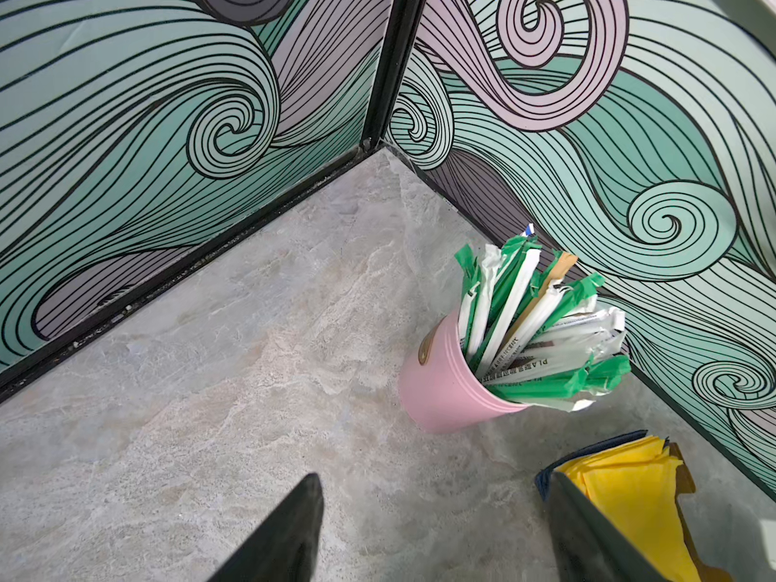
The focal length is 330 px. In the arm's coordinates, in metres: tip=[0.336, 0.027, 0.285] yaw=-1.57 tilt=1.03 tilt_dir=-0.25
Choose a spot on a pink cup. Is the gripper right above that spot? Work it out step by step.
Pink cup: pixel (440, 388)
Spot straight below the gripper: (322, 495)
Gap right in the image ~ 0.081 m
Gap up in the image ~ 0.080 m
Image right, in the arm's axes = (cos(yaw), sin(yaw)) = (cos(-1.57), sin(-1.57)) = (0.001, -1.000)
Image up, in the arm's axes = (-sin(yaw), cos(yaw)) = (1.000, 0.001)
Move = gap right * image right + gap up * image up = 0.081 * (0.001, -1.000) + 0.080 * (1.000, 0.001) = (0.080, -0.081) m
Goal = tip + move = (0.336, 0.027) + (0.080, -0.081) = (0.416, -0.054) m
Distance to move = sqrt(0.080**2 + (-0.081)**2) = 0.114 m
Lined up (within 0.02 m)? 0.114 >= 0.02, so no
